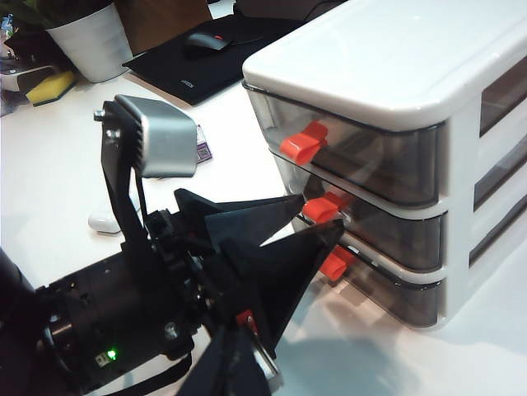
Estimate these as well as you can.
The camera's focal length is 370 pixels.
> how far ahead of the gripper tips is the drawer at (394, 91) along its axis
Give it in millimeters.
approximately 93 mm
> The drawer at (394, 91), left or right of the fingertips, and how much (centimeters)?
right 5.9 cm
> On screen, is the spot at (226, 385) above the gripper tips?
no
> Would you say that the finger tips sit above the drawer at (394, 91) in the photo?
no
